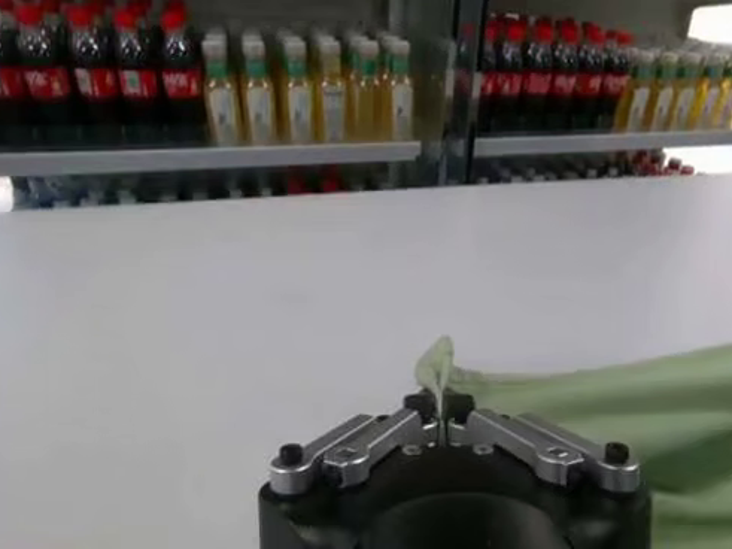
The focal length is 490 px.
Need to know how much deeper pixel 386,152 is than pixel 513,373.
~72.6 cm
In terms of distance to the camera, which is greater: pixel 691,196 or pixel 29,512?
Pixel 691,196
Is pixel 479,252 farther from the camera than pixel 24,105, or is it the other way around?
Pixel 24,105
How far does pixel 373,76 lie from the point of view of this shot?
~101.9 cm
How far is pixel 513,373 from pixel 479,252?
~17.8 cm
